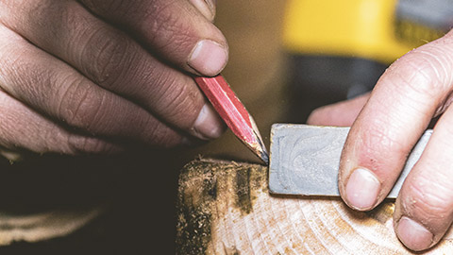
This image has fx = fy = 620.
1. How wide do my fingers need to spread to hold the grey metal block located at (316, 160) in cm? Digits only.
2.2
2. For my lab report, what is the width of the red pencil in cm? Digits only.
0.9
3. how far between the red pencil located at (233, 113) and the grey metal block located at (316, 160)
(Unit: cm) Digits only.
3.7
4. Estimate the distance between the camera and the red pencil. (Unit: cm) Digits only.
21.8
